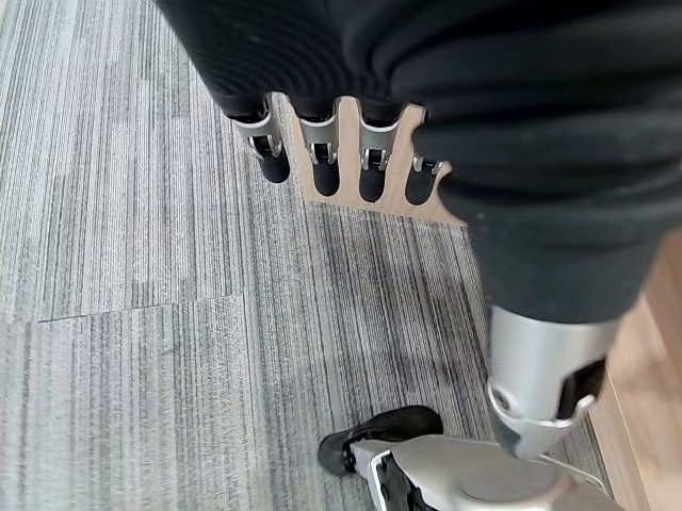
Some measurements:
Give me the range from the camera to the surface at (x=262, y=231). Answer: 23.7 inches
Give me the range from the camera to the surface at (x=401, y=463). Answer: 10.2 inches
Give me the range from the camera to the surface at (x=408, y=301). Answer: 22.9 inches
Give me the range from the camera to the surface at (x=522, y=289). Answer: 2.4 inches
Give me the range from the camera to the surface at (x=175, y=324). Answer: 21.4 inches
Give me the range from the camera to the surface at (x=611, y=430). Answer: 19.6 inches
